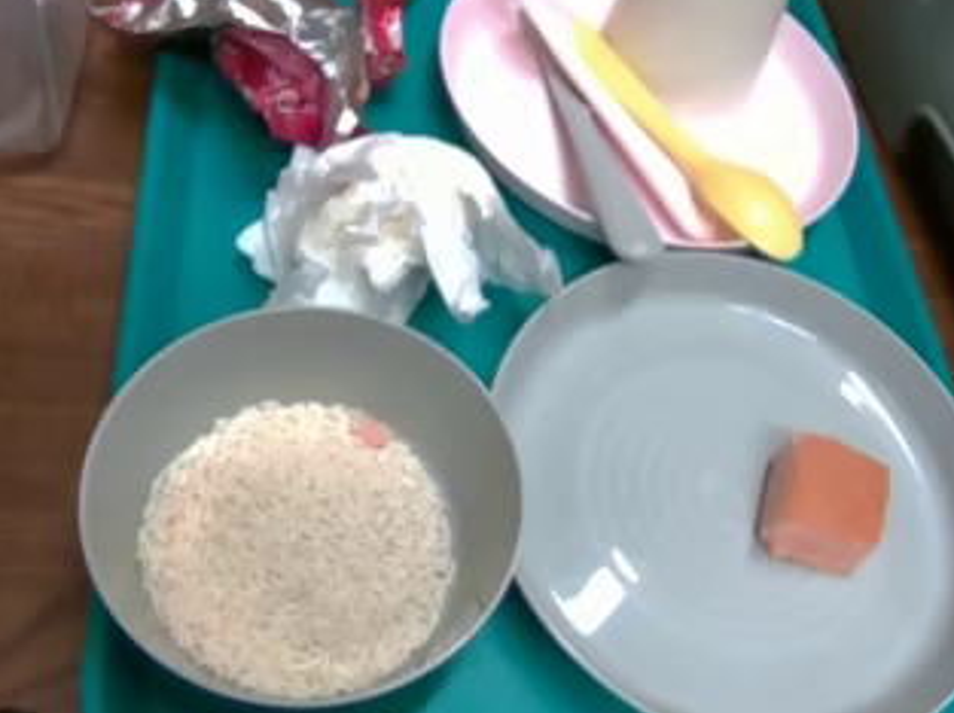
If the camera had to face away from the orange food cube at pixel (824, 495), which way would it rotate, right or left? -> left
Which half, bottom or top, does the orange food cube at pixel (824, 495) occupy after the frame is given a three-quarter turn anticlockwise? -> bottom
